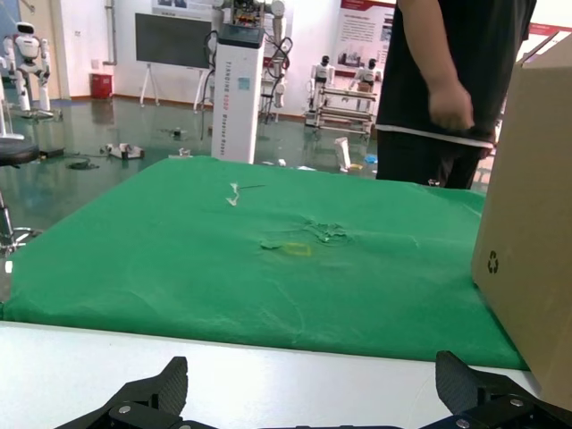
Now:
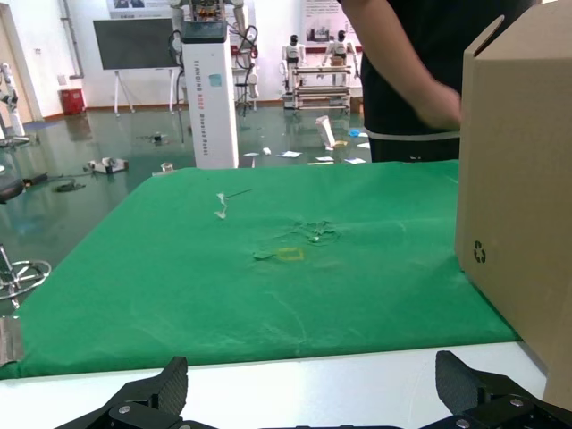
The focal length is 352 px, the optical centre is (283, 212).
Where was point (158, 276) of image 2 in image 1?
[160, 247]
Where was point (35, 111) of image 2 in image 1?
[64, 89]
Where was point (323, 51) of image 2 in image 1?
[352, 76]
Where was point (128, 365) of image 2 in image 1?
[115, 326]
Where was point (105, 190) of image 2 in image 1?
[118, 174]
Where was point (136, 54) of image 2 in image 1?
[170, 50]
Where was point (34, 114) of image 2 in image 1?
[62, 92]
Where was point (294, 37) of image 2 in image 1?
[326, 57]
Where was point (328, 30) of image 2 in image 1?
[360, 57]
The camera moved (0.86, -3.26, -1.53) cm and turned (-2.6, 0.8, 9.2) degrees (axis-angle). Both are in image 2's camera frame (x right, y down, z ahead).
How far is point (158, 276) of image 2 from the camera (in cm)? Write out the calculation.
In image 1: (160, 247)
Lens distortion: small
With the camera's turn undone = (160, 247) rotated by (2.6, -0.8, -9.2) degrees = (161, 251)
Parallax in y = 251 − 276 = -25 px
Pixels from centre = 251 − 212 = 39 px
Depth = (focal length × move down − pixels from centre × move ahead) / parallax = (352 × (-3.26) − 39 × (-1.53)) / (-25) = (-1147.52 − (-59.67)) / (-25) = -1087.85 / (-25) = 43.5 cm
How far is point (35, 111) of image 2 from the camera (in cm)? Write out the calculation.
In image 1: (64, 89)
Lens distortion: small
With the camera's turn undone = (64, 89) rotated by (2.6, -0.8, -9.2) degrees = (35, 108)
Parallax in y = 108 − 111 = -3 px, too small to triangulate
Depth by eye ≈ 545.0 cm
